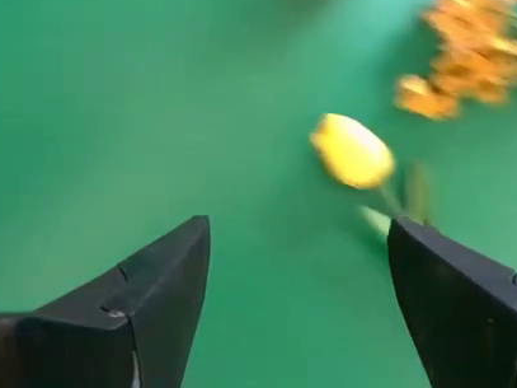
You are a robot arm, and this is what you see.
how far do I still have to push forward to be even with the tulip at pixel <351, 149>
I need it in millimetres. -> Approximately 148 millimetres.
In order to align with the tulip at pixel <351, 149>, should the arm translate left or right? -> For the tulip at pixel <351, 149>, it's right.
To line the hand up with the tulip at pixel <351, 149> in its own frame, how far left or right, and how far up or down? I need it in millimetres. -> Move 52 millimetres to the right and 24 millimetres down.
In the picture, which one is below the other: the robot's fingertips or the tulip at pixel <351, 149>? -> In the picture, the robot's fingertips are below the tulip at pixel <351, 149>.
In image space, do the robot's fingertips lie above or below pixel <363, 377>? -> The robot's fingertips appear above pixel <363, 377> in the picture.
